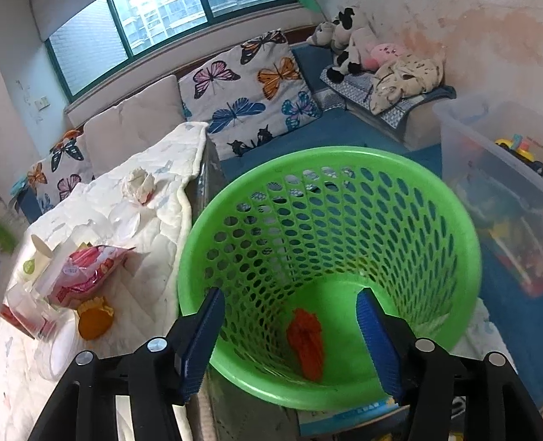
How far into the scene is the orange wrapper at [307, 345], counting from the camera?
~37.1 centimetres
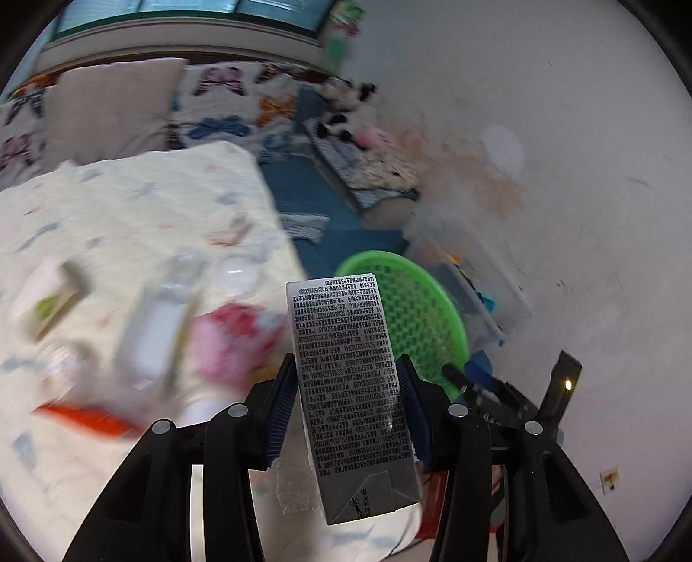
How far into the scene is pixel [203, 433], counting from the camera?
~6.6 centimetres
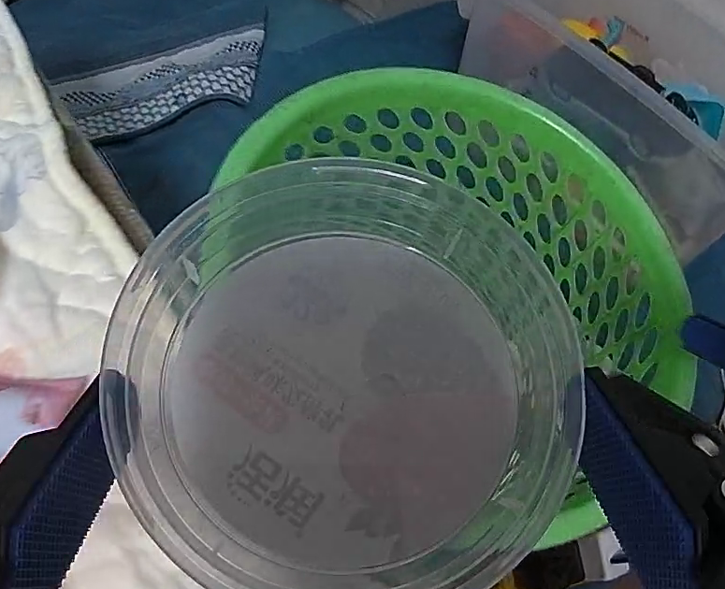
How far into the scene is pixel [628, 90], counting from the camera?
~49.6 centimetres
